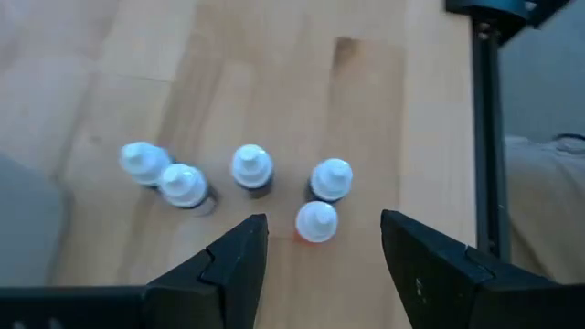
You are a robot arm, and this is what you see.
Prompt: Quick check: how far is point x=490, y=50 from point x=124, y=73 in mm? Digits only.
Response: 238

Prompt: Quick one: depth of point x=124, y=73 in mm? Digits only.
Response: 176

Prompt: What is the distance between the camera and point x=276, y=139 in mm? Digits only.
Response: 171

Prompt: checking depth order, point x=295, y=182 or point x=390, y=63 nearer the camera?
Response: point x=295, y=182

